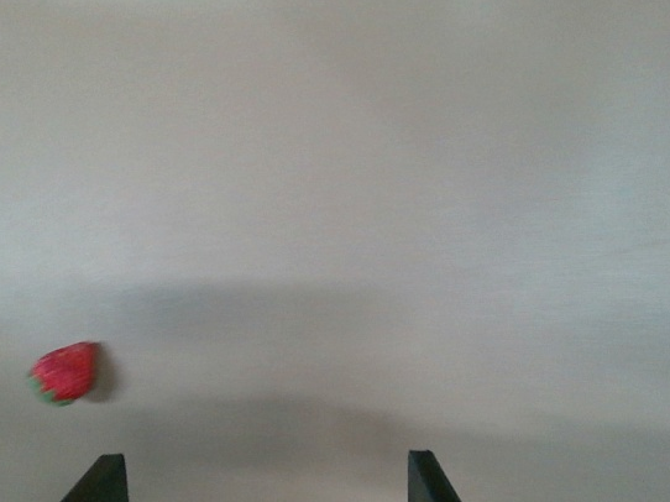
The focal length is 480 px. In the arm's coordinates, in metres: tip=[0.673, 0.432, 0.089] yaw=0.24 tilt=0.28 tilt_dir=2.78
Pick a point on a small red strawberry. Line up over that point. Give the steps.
Small red strawberry: pixel (62, 376)
Going straight down, the gripper lands at: (317, 405)
Gap right in the picture ≈ -0.143 m
Gap up in the picture ≈ 0.014 m
Picture right, in the arm's axes = (cos(yaw), sin(yaw)) = (cos(0.24), sin(0.24)) = (0.971, 0.238)
Picture up, in the arm's axes = (-sin(yaw), cos(yaw)) = (-0.238, 0.971)
Move = gap right × picture right + gap up × picture up = -0.143 × (0.971, 0.238) + 0.014 × (-0.238, 0.971) = (-0.142, -0.020) m
Goal = tip + move = (0.673, 0.432) + (-0.142, -0.020) = (0.531, 0.412) m
Length of the move = √((-0.142)² + (-0.020)²) = 0.143 m
Lined up to begin with (within 0.02 m)? 0.143 ≥ 0.02, so no
